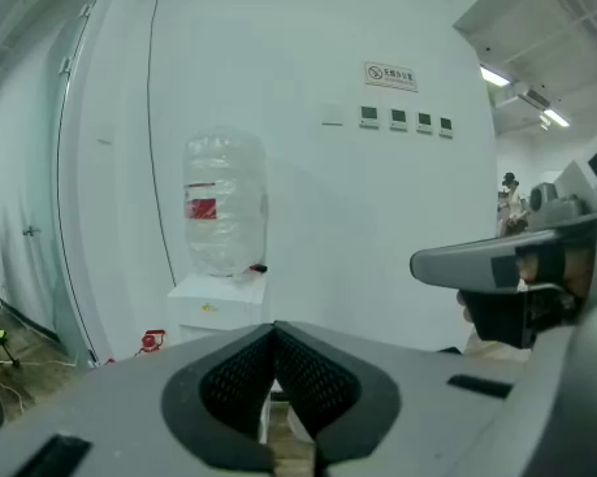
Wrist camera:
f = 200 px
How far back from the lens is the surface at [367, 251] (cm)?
82.8 cm.
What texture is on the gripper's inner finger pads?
They have a dark, mesh-like texture of small dimples.
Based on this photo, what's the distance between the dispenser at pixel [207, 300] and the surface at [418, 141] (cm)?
About 102.8 cm apart.
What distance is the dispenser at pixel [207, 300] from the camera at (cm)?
Roughly 51.6 cm from the viewpoint.
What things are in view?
A water dispenser with a large bottle, wall-mounted control panels, a wall sign, a glass door, ceiling lights, a person in the background, a hand-held grey device and the gripper are in view.
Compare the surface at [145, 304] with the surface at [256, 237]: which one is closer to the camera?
The surface at [256, 237] is nearer.
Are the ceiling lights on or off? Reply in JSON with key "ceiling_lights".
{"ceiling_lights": "on"}
